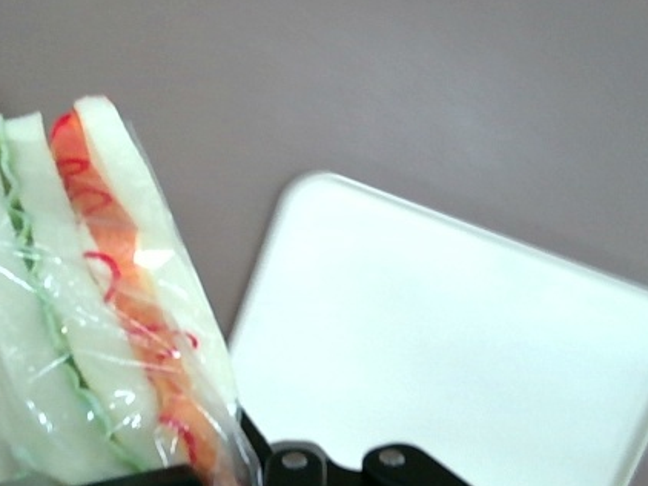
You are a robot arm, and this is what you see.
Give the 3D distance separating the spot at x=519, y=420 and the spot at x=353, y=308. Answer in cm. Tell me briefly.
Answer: The actual distance between the spot at x=519, y=420 and the spot at x=353, y=308 is close to 18.1cm.
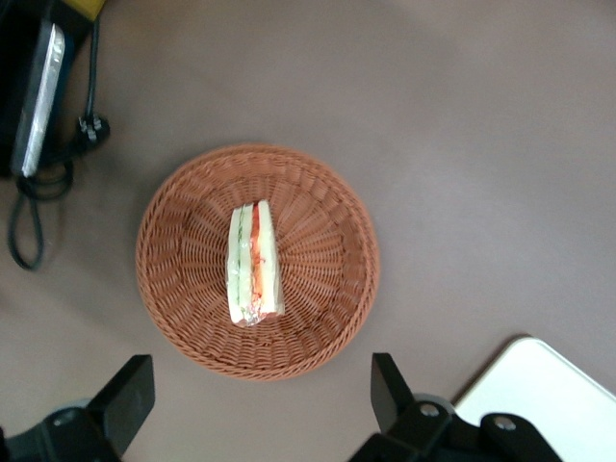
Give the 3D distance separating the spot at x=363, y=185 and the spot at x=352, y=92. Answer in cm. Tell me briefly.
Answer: The actual distance between the spot at x=363, y=185 and the spot at x=352, y=92 is close to 11.7cm.
